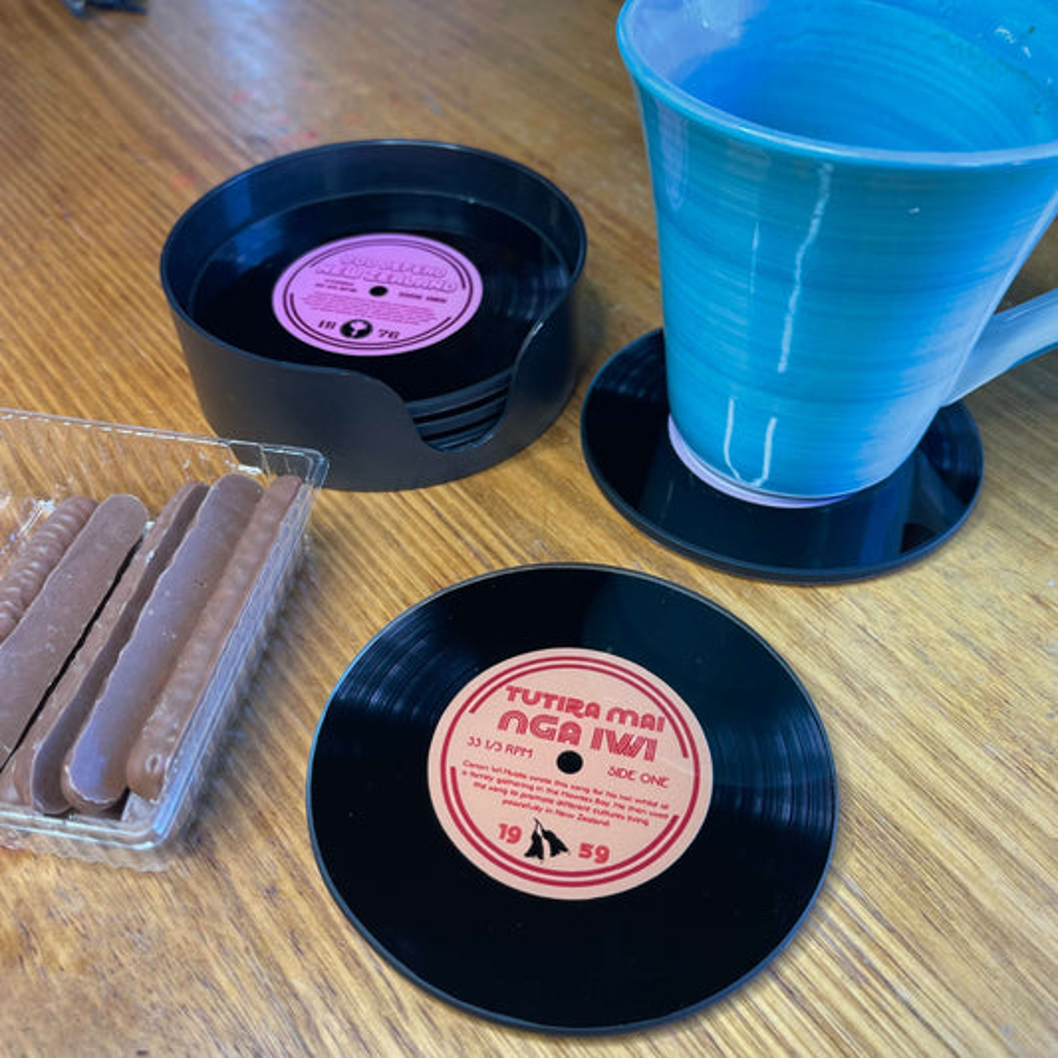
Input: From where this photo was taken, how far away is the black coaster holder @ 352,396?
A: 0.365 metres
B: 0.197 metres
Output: A
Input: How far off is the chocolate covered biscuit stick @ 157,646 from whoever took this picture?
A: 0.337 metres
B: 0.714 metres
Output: A
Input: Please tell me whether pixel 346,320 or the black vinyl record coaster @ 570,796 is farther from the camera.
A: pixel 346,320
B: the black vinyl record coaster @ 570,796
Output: A
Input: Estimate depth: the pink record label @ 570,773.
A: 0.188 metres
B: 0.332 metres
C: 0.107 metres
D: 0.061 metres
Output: B
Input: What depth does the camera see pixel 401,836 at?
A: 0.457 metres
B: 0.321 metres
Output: B
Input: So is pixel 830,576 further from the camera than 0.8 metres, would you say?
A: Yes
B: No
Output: B
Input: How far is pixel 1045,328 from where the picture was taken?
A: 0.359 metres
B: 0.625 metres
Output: A
